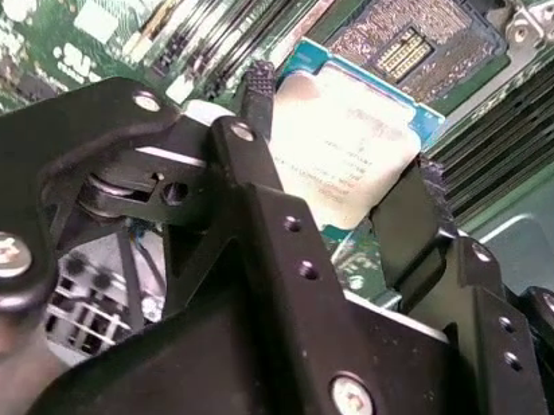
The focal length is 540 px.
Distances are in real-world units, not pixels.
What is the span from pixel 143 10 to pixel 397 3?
0.304 ft

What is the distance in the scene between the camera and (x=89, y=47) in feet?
0.675

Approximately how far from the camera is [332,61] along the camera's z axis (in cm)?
13.4

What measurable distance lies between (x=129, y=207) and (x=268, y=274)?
0.040 metres

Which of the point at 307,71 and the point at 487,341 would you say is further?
the point at 307,71

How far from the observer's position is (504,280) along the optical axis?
224mm

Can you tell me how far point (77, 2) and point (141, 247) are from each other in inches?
4.21

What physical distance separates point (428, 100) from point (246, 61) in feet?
0.240

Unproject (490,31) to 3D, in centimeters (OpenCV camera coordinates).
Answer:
(7.8, -6.4, 18.9)

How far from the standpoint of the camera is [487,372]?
0.260ft

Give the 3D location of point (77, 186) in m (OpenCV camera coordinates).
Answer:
(-0.033, -0.004, 0.090)

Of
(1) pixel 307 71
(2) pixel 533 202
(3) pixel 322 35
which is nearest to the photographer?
(1) pixel 307 71

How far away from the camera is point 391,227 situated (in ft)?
0.478

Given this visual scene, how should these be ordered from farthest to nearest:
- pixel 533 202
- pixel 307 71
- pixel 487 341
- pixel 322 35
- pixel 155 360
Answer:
pixel 533 202 > pixel 322 35 > pixel 307 71 > pixel 487 341 > pixel 155 360

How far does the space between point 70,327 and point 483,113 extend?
0.225m

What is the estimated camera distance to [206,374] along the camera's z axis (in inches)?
2.55

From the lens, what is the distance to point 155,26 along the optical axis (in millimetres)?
192

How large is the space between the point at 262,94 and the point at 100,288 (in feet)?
0.672

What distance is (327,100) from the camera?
0.446 feet

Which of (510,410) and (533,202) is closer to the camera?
(510,410)

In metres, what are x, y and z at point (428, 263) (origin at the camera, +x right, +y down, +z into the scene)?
(0.035, 0.013, 0.125)

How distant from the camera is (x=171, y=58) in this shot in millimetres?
193

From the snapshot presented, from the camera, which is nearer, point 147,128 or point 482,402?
point 482,402
